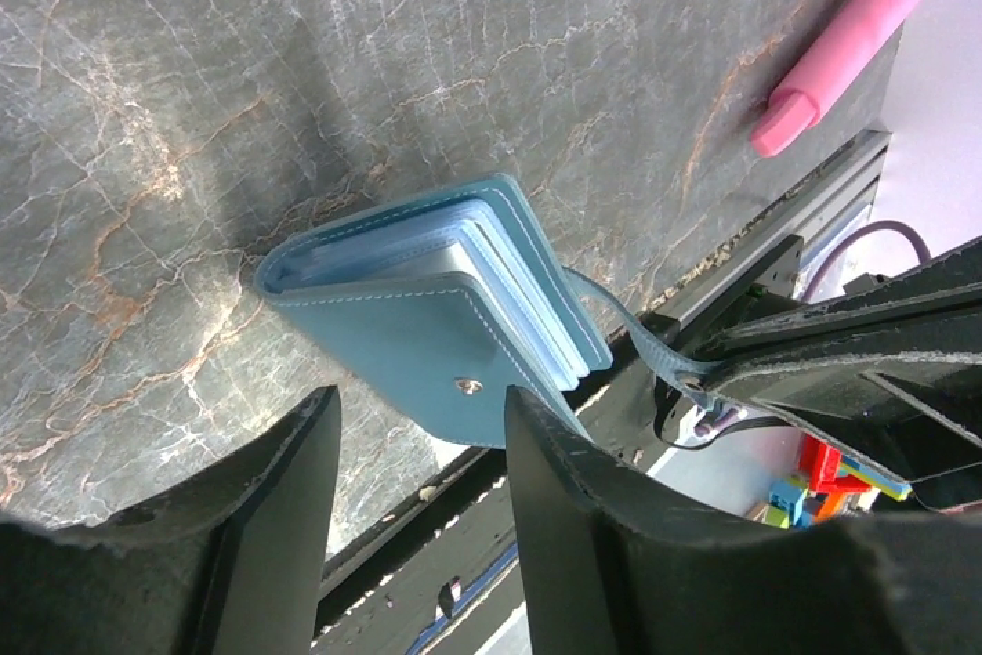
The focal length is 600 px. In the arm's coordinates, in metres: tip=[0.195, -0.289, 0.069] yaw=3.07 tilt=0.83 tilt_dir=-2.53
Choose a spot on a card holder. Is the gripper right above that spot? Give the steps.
Card holder: at (428, 317)
Going straight down, the gripper lands at: (347, 356)
Offset right in the image ≈ 0.006 m
Offset up in the image ≈ 0.020 m
Image right, in the arm's axes = (cos(yaw), sin(yaw)) = (cos(3.07), sin(3.07)) = (-0.997, 0.072)
Image up, in the arm's axes = (-sin(yaw), cos(yaw)) = (-0.072, -0.997)
Move = offset right × image right + offset up × image up = 0.006 × (-0.997, 0.072) + 0.020 × (-0.072, -0.997) = (-0.007, -0.020) m
New position = tip + move = (0.195, -0.289) + (-0.007, -0.020) = (0.188, -0.309) m
Length of the move = √((-0.007)² + (-0.020)²) = 0.021 m
Lined up (within 0.02 m)? 0.021 ≥ 0.02, so no
